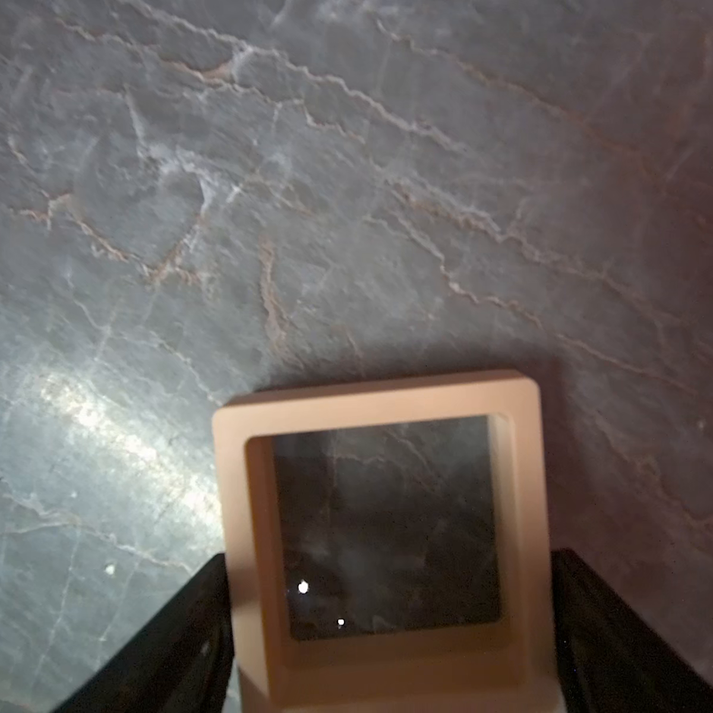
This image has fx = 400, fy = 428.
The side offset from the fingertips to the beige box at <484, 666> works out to 22mm to the right.
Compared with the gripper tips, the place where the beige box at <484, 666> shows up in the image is lower.
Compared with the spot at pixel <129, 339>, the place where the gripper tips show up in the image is lower.
